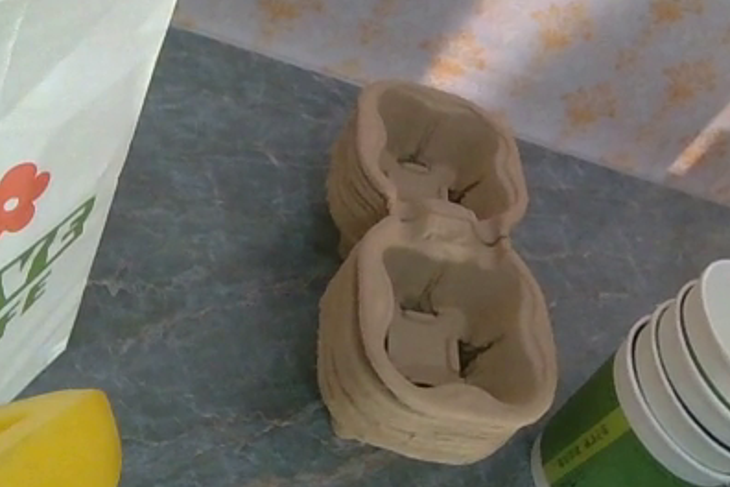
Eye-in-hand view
> Quick check: is the bag @ [15, 35] within 0.2m of the fingertips on the gripper, as the crow flies? Reply YES or NO.
YES
> Looking across the image horizontally, which side of the paper cup @ [609, 463] are the gripper fingers on?
left
> If the gripper picked up the bag @ [15, 35], would it bring it closer to the camera or farther from the camera to place it at the paper cup @ [609, 463]?
farther
> in the picture, is the bag @ [15, 35] down or up relative to the paper cup @ [609, 463]?
up
